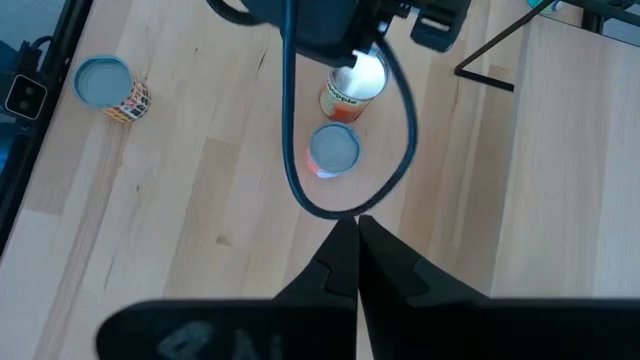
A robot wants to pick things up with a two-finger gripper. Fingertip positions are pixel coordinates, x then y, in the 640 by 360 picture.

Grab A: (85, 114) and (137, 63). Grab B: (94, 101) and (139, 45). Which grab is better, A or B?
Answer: A

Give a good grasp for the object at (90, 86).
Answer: [[92, 118], [140, 66]]

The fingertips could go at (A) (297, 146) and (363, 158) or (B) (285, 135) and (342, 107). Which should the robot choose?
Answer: A

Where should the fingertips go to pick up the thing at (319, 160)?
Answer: [[307, 130], [354, 174]]

